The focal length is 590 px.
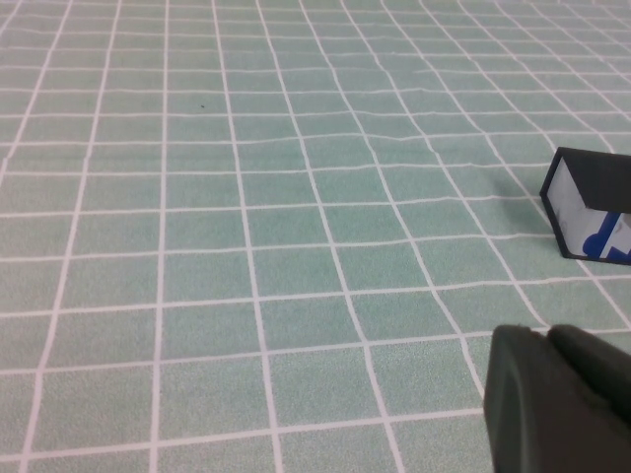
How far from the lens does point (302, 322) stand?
303mm

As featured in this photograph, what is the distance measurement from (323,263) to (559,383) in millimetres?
255

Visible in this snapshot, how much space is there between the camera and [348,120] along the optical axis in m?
0.476

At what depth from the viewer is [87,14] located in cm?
61.5

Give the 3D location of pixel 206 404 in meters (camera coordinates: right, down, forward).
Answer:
(-0.046, 0.070, 0.261)

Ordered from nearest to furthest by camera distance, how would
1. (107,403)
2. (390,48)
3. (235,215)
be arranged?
(107,403), (235,215), (390,48)

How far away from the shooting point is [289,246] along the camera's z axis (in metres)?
0.348

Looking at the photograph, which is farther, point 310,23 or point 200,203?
point 310,23

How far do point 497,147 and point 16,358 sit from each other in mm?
356

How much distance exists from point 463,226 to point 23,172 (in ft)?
0.934

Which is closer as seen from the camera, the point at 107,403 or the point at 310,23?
the point at 107,403

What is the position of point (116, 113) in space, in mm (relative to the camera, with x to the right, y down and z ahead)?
(-149, -100, 457)

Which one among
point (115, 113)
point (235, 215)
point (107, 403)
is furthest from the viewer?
point (115, 113)

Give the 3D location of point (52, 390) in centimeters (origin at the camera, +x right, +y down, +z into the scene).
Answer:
(-11.3, 6.4, 26.1)

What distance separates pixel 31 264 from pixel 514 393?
0.298 metres

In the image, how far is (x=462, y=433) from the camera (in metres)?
0.259

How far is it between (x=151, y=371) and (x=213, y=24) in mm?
452

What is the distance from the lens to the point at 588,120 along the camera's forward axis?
507 millimetres

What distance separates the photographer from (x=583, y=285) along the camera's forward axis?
13.42 inches

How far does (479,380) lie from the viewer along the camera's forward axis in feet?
0.924

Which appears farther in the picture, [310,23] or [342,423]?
[310,23]

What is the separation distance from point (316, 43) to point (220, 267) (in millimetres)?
349

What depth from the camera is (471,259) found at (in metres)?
0.351
